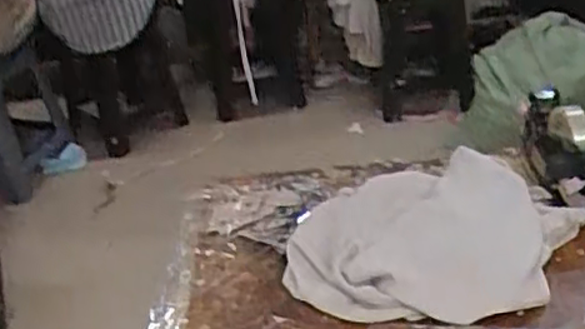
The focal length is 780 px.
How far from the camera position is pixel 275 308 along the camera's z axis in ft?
3.080

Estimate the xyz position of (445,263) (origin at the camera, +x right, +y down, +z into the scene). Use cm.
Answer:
(18.6, 12.0, 93.5)

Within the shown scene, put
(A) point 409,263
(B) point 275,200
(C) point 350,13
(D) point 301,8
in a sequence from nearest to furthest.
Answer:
(A) point 409,263, (B) point 275,200, (C) point 350,13, (D) point 301,8

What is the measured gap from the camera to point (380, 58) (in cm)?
268.5

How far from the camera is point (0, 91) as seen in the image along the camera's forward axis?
2704 mm

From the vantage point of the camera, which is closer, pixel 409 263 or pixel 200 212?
pixel 409 263

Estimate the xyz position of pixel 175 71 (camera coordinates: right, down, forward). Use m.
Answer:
(-0.420, -0.332, 2.844)

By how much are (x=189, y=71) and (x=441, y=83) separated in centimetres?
90.7

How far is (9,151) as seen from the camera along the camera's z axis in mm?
2616

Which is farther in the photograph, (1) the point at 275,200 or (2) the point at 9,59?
(2) the point at 9,59

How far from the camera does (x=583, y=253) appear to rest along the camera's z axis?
982 mm

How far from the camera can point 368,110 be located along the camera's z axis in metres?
2.822

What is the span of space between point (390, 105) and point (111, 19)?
1.020 metres

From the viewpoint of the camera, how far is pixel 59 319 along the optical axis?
2139 millimetres

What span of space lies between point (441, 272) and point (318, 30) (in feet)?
6.010

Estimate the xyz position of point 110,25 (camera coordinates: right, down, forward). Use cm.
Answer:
(-57.7, -44.0, 252.6)

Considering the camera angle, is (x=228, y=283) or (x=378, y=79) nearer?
(x=228, y=283)

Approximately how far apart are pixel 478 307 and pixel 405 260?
10.1cm

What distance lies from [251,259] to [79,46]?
1.794m

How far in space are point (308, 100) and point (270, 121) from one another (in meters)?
0.296

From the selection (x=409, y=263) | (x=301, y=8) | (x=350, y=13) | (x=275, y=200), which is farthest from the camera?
(x=301, y=8)

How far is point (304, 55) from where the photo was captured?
111.59 inches

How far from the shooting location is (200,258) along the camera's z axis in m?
1.033
